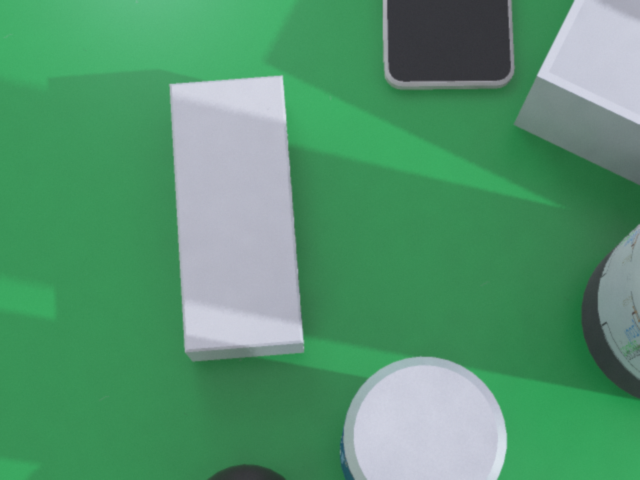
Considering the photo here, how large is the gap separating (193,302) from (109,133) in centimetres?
11.5

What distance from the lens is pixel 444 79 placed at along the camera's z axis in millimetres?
661

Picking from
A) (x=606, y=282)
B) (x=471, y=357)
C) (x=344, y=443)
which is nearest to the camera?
(x=344, y=443)

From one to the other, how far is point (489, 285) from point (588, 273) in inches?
2.01

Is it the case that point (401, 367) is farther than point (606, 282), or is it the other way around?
point (606, 282)

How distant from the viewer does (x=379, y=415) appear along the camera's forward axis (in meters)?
0.511

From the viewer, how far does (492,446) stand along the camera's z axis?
1.668 ft

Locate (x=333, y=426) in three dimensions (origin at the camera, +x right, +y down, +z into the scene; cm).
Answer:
(0.7, 9.3, 63.1)

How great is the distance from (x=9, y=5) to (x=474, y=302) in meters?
0.293

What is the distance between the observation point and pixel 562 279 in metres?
0.647

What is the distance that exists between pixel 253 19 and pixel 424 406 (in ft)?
0.854

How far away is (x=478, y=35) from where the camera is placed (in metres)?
0.666

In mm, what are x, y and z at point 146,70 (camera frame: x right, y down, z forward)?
(-92, -90, 671)

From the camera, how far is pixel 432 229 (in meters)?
0.653

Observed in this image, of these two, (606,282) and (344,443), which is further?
(606,282)

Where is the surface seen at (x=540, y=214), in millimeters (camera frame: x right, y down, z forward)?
(114, -13, 654)

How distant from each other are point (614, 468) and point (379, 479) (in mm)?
172

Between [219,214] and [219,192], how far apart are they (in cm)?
1.1

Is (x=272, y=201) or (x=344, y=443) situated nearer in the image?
(x=344, y=443)

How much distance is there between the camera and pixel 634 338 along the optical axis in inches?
21.90

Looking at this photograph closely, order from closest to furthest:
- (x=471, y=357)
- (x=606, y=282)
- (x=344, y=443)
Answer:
(x=344, y=443)
(x=606, y=282)
(x=471, y=357)

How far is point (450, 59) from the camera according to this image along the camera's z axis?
66.4cm

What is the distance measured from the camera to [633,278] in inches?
21.03
